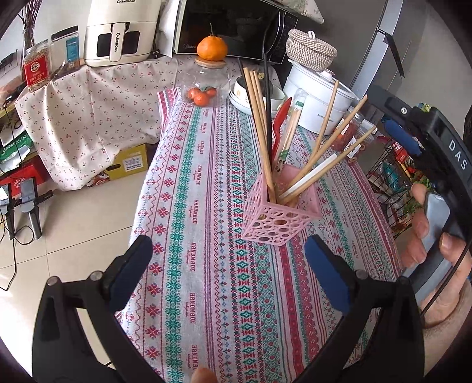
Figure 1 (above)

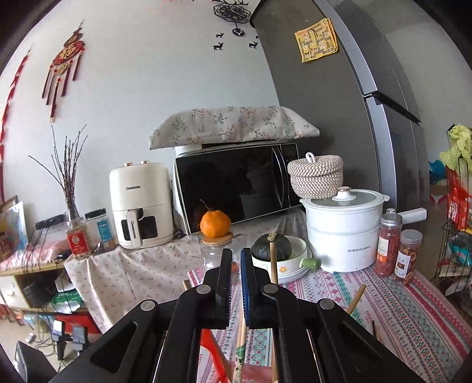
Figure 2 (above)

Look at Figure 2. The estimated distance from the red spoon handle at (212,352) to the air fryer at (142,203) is 52.8 cm.
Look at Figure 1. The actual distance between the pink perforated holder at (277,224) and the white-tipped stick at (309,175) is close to 7.5 cm.
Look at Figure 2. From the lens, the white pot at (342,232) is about 35.9 cm away.
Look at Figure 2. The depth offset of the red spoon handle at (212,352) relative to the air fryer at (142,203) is -41.4 cm.
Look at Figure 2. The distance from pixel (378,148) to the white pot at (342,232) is 38.2 cm.
